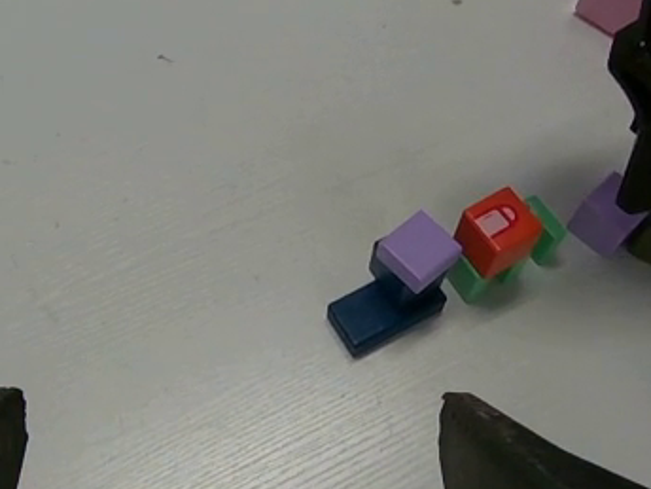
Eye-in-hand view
Which side edge of the image, right or left, would the red-orange block at (498, 232) reach first if pushed sideways along the shortest route out? right
Would the NumPy slice img[:, img.shape[1] // 2:] include the red-orange block at (498, 232)? yes
Scanning the image like a line of English text, which would you come to first, the green block at (553, 230) or the purple block at (417, 251)? the purple block
To make the green block at (553, 230) bump the purple block at (417, 251) by a sideways shove, should the shove go rightward or leftward, as the camera sees it? leftward
